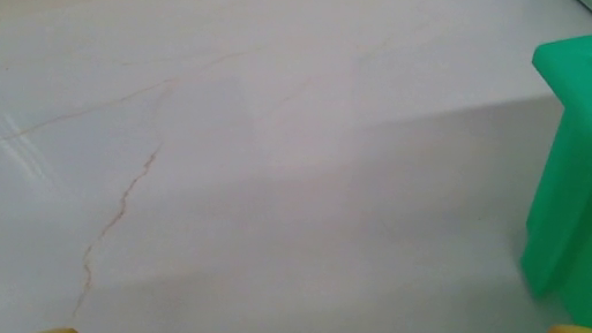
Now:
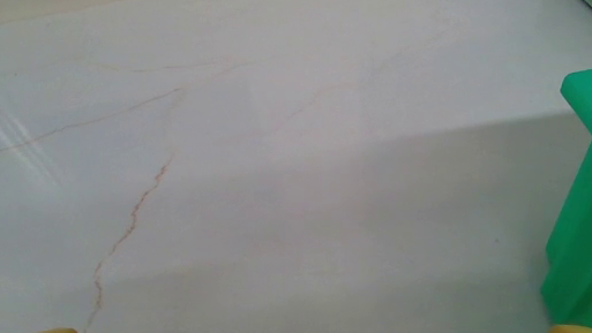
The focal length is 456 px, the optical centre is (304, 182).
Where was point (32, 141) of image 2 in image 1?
[23, 133]
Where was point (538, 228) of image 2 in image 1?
[519, 206]
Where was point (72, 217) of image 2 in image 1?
[61, 204]
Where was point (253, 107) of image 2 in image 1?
[241, 97]
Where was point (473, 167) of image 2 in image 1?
[457, 150]
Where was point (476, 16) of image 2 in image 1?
[461, 6]
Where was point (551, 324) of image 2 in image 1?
[531, 297]
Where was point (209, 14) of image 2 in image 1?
[198, 8]
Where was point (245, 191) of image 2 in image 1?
[232, 177]
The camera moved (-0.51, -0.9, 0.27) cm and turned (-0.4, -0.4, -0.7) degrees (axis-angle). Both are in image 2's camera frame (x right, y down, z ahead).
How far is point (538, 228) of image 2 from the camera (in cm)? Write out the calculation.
Match in image 1: (519, 206)
Lens distortion: small
Without the rotation = (519, 206) rotated by (0.4, 0.4, 0.7) degrees = (523, 206)
Disparity in y = 206 - 228 = -22 px
Pixels from centre = 206 - 182 = 24 px
Depth = (focal length * move down - pixels from centre * move ahead) / disparity = (456 * (-0.9) - 24 * 0.27) / (-22) = (-410.4 - 6.48) / (-22) = -416.88 / (-22) = 18.9 cm
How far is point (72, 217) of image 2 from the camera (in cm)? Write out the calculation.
Match in image 1: (61, 204)
Lens distortion: small
Without the rotation = (61, 204) rotated by (0.4, 0.4, 0.7) degrees = (65, 198)
Disparity in y = 198 - 217 = -19 px
Pixels from centre = 198 - 182 = 16 px
Depth = (focal length * move down - pixels from centre * move ahead) / disparity = (456 * (-0.9) - 16 * 0.27) / (-19) = (-410.4 - 4.32) / (-19) = -414.72 / (-19) = 21.8 cm
